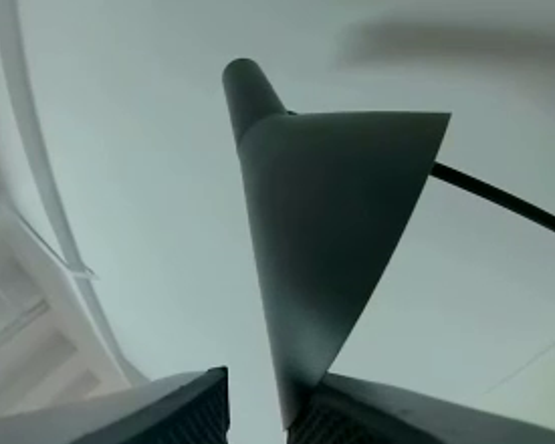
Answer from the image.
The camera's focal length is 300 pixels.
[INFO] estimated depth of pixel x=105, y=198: 72.8cm
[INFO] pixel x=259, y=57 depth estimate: 33.7cm
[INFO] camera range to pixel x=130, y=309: 110.0cm
